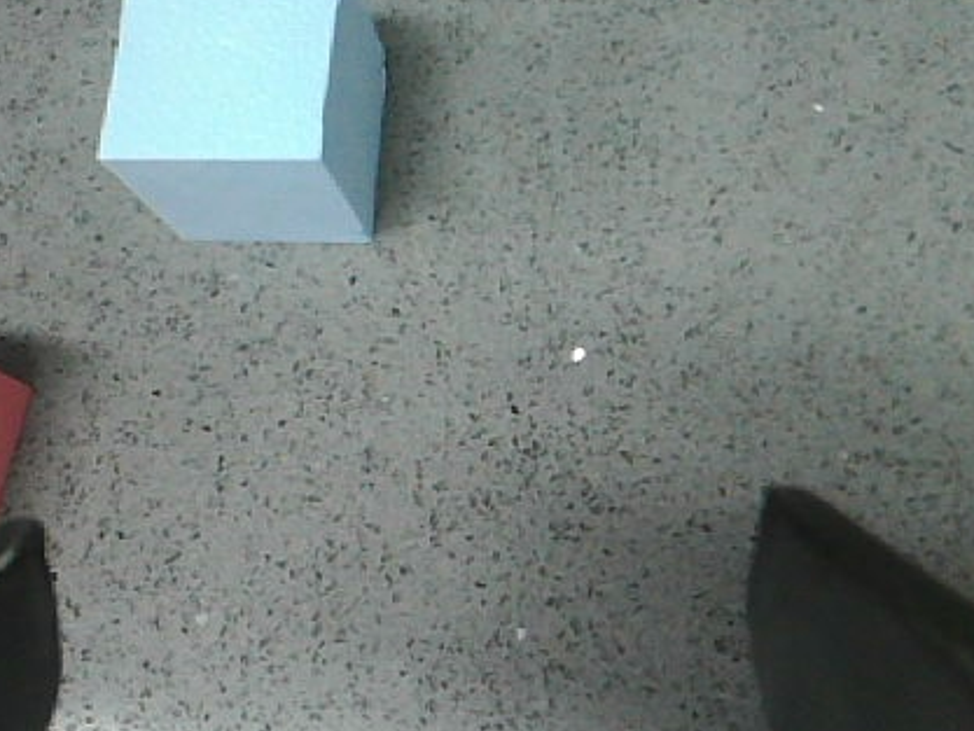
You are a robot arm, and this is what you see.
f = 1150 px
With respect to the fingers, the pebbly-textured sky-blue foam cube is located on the left.
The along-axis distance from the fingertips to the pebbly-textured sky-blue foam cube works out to 18.9 cm.
